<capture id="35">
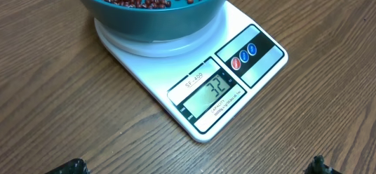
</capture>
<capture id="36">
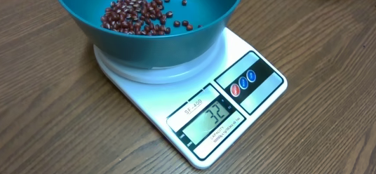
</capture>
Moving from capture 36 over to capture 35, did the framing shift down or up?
down
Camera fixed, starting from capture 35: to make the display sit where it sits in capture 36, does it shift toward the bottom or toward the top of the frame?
toward the bottom
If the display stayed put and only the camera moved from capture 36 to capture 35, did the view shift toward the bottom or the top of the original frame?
the bottom
